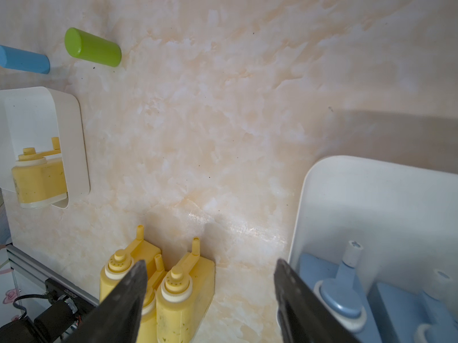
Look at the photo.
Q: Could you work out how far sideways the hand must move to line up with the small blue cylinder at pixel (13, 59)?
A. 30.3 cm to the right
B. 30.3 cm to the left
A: B
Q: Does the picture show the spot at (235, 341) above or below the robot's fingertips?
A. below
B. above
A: A
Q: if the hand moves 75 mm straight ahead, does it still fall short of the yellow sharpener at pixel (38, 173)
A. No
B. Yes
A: B
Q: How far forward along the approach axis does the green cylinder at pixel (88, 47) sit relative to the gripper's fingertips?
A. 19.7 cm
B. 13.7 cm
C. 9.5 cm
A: A
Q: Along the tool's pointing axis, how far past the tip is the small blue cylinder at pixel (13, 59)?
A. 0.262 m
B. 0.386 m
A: A
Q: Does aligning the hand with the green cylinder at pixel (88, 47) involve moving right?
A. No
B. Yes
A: A
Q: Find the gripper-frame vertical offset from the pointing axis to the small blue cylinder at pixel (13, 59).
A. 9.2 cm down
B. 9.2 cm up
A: B
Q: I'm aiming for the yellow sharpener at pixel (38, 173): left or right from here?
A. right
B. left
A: B
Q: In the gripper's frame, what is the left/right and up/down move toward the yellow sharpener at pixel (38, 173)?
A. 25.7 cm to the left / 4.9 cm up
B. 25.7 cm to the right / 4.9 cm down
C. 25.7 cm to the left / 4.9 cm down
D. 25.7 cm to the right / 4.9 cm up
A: C
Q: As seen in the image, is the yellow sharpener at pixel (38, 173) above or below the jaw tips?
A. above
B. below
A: A
